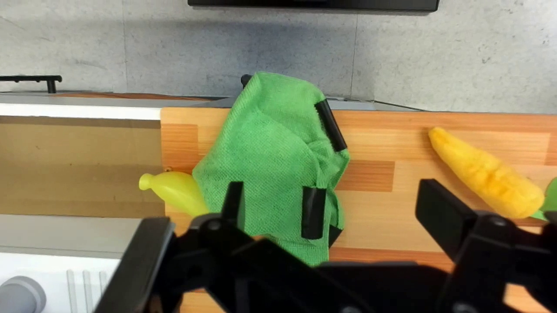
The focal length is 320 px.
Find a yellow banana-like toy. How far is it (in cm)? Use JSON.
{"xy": [178, 191], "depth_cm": 29.9}
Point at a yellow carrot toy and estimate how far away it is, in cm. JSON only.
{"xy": [487, 174], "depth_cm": 25.3}
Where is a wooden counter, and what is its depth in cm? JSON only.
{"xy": [374, 208], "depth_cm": 30.4}
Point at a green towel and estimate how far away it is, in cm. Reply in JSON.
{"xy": [270, 152], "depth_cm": 27.2}
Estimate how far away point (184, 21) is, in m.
0.839
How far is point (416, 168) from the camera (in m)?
0.295
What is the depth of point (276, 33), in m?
0.807
